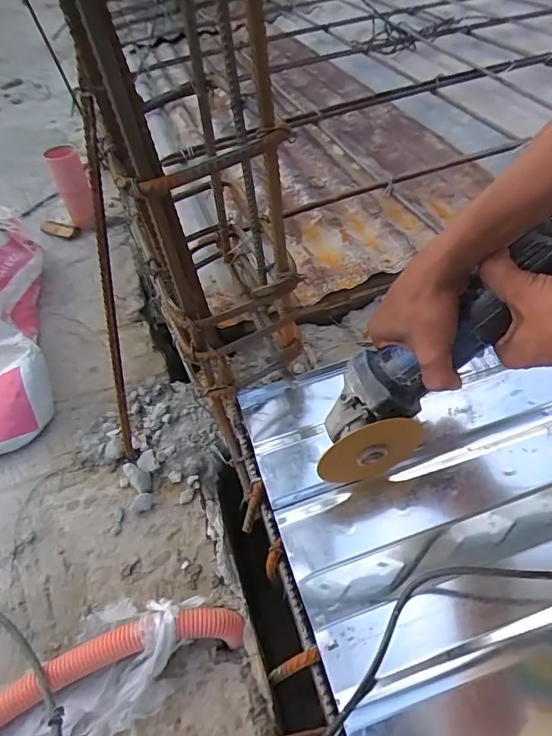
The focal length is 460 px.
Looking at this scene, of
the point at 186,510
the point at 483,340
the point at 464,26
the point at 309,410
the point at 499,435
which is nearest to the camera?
the point at 483,340

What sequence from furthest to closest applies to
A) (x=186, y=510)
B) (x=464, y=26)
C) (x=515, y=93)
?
(x=464, y=26)
(x=515, y=93)
(x=186, y=510)

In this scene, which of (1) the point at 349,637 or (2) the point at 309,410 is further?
(2) the point at 309,410

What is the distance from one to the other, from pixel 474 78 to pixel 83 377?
100.4cm

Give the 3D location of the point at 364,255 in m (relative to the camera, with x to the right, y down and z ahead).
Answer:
(0.137, -0.173, 0.710)

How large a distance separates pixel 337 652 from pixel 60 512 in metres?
0.342

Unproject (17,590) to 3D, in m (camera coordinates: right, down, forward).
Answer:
(-0.270, 0.233, 0.482)

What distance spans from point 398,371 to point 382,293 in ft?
1.058

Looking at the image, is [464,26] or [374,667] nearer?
[374,667]

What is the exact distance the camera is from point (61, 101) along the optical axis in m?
1.580

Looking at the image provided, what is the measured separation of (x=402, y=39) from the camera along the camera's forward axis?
118.1 cm

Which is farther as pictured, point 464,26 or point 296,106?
point 464,26

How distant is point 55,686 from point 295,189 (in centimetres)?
80.0

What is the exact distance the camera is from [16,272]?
0.770 metres

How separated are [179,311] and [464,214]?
272mm

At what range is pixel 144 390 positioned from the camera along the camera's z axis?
644 millimetres

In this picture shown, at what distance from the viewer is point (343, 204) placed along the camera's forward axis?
2.633ft

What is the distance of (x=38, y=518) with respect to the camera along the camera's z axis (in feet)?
1.750

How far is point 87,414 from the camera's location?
2.062 feet

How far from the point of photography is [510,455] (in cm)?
46.2

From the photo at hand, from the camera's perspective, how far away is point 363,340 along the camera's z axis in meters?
0.653

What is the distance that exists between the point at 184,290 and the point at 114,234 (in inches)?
22.44

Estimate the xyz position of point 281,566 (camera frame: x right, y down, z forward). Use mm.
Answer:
(6, 204, 473)
